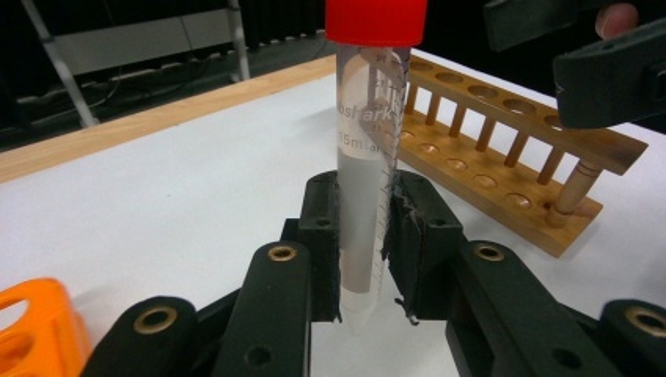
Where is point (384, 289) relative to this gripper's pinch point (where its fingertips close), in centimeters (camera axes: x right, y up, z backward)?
(2.4, -5.8, -11.0)

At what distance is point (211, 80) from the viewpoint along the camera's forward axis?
1901 mm

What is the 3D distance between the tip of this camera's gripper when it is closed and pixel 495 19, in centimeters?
13.6

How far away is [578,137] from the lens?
209mm

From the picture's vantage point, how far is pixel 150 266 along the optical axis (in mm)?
234

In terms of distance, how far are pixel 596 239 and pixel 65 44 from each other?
5.586 ft

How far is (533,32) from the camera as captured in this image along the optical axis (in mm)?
178

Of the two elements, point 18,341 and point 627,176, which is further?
point 627,176

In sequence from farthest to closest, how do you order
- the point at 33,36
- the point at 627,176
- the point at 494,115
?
the point at 33,36 → the point at 627,176 → the point at 494,115

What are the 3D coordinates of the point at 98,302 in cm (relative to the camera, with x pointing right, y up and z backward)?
(-14.8, -7.1, -21.3)

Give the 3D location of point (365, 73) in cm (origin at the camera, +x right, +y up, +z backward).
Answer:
(0.6, 2.2, -6.6)

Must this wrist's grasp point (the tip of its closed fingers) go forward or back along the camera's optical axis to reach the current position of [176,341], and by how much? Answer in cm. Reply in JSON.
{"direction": "back", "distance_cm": 6.1}

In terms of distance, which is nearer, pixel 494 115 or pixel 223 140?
pixel 494 115

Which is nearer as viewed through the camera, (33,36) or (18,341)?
(18,341)

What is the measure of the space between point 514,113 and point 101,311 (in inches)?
11.59

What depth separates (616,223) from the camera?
274 millimetres

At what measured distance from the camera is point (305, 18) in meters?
2.35

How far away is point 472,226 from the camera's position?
268 millimetres

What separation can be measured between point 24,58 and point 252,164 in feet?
6.26

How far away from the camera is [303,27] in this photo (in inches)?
93.96

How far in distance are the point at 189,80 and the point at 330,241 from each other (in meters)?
2.08

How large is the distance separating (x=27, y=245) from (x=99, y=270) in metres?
0.07

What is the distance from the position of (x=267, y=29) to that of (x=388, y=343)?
2.35 metres

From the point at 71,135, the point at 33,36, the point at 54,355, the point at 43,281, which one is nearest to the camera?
the point at 54,355

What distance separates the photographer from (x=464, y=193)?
0.945 feet

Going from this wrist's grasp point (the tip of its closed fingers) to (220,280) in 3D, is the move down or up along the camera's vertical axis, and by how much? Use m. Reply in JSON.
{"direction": "down", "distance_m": 0.053}

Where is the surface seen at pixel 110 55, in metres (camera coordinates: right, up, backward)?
(-0.926, 0.556, -1.408)
